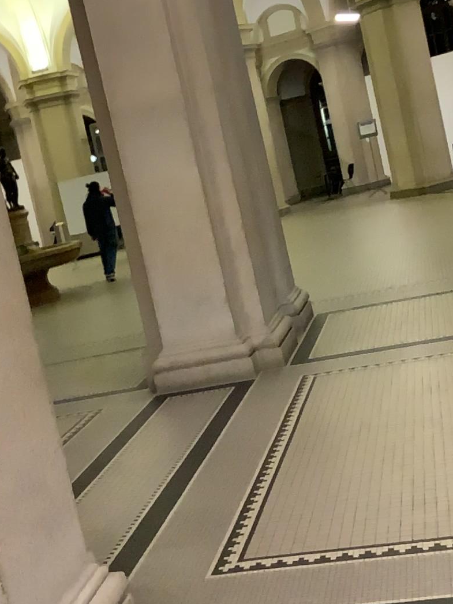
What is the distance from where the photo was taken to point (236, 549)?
3.51m

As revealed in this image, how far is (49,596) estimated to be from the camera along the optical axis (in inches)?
102

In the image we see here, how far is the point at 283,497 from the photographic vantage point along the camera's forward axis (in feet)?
12.9

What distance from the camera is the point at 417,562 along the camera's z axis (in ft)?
10.2

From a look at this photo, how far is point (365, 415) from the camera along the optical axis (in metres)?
4.80

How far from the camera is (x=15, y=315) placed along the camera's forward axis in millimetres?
2794

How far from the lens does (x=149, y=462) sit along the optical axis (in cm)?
480
